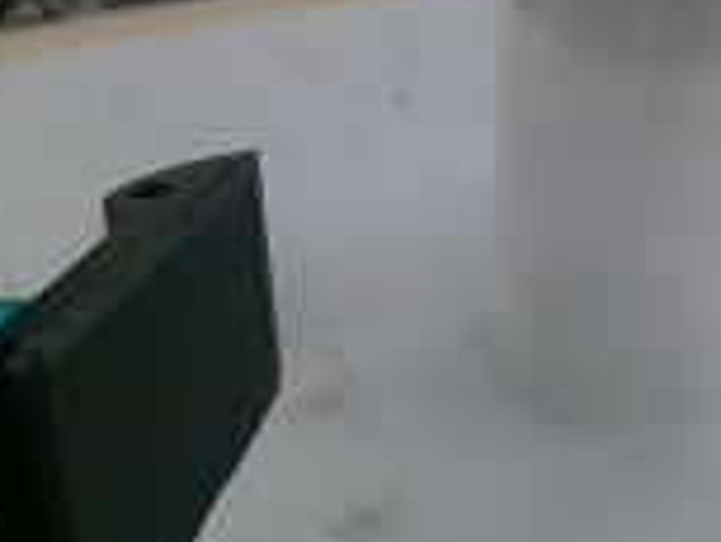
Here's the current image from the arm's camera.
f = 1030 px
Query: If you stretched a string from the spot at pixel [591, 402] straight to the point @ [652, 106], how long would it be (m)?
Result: Approximately 0.080 meters
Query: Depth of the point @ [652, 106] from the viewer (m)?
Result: Approximately 0.199 meters
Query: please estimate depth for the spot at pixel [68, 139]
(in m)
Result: Approximately 0.367 meters
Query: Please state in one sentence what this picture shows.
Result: The picture shows a pale cylindrical object standing on a whitish surface, with a dark gripper part in the foreground.
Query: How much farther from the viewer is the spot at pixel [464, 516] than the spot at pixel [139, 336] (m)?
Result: Approximately 0.145 meters
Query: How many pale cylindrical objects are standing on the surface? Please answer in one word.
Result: One
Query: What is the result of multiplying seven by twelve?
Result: Eighty-four
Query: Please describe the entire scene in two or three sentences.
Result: A dark, angular gripper part with a small hole near its top extends into the view from the left. To the right, a blurry, whitish cylindrical object stands on a pale surface marked with a few faint brownish smudges. A tan edge with a darker area beyond it is visible at the upper left.
